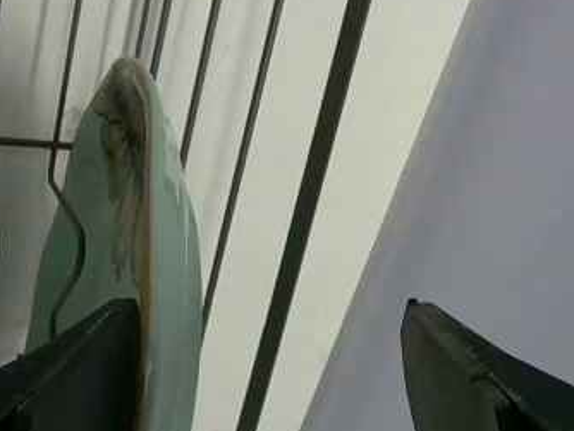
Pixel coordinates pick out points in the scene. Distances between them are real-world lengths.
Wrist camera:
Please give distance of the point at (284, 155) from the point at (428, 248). The point at (428, 248) lies at a distance from the point at (284, 155) of about 6.6 inches.
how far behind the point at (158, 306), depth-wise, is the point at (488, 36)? With the point at (158, 306) set to zero depth, the point at (488, 36) sits at 14.0 inches.
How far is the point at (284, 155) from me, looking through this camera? The scene depth at the point at (284, 155) is 15.7 inches.
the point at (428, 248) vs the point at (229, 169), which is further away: Comparing the point at (428, 248) with the point at (229, 169), the object at greater depth is the point at (428, 248).
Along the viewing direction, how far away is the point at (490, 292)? Seen from the camera, the point at (490, 292) lies at a depth of 18.7 inches.
